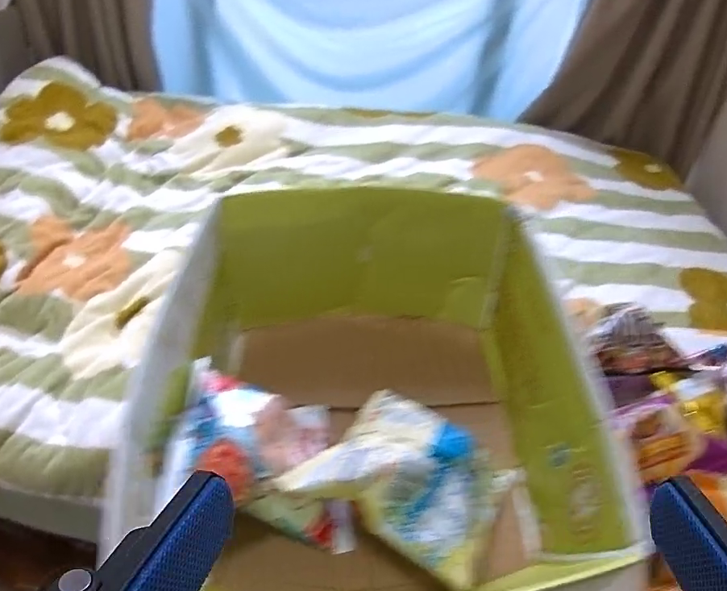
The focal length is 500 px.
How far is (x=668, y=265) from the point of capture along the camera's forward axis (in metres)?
0.855

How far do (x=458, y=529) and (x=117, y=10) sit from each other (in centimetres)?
150.7

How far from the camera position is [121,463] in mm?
216

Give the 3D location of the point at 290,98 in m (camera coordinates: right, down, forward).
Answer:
(-0.246, -0.622, 1.488)

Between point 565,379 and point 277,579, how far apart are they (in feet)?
0.735

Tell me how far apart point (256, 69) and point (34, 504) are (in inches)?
52.17

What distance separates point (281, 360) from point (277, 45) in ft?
4.200

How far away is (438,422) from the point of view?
28.7 centimetres

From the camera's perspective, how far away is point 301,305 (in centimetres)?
43.5

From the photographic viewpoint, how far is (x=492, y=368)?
1.338ft

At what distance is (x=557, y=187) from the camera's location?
3.409 ft

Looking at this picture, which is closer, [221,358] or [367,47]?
[221,358]

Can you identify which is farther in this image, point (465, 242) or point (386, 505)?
point (465, 242)

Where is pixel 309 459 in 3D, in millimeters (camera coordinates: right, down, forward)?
(-34, 94, 278)

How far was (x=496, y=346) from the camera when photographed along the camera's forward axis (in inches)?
16.27

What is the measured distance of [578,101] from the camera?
1290 mm

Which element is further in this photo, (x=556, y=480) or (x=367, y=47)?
(x=367, y=47)
